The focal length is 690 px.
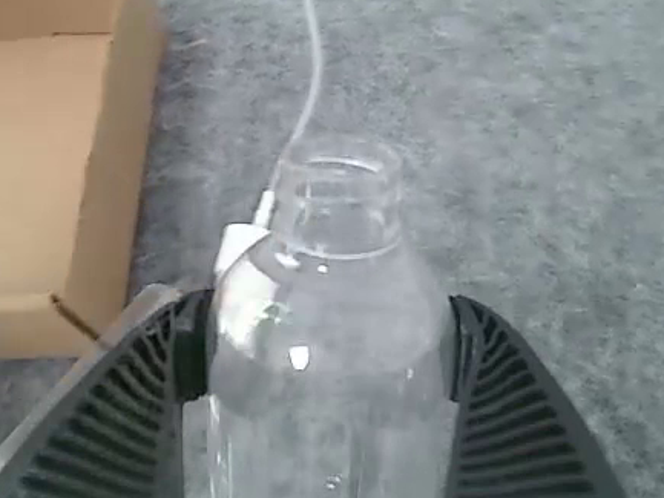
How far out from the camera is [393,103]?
0.932ft

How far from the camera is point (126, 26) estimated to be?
0.261 metres

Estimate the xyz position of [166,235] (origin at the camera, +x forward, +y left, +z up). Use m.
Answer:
(0.266, 0.064, 0.005)

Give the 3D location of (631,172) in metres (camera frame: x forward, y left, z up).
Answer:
(0.260, -0.113, 0.029)

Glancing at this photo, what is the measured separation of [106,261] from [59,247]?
0.043 m

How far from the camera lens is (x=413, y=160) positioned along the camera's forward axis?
27.1 cm

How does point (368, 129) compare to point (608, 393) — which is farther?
point (368, 129)

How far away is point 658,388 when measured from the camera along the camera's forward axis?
8.87 inches

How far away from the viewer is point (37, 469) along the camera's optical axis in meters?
0.087

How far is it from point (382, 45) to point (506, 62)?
2.12 inches

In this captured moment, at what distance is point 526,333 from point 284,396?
130 millimetres

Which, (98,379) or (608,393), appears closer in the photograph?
(98,379)

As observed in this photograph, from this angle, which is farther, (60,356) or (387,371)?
(60,356)

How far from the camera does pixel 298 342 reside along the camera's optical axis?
127 millimetres

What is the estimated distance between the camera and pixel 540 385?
4.15 inches

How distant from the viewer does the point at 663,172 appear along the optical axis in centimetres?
25.9

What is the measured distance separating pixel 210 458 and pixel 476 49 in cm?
19.6

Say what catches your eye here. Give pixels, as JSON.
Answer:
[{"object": "uncapped clear bottle", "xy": [327, 273]}]
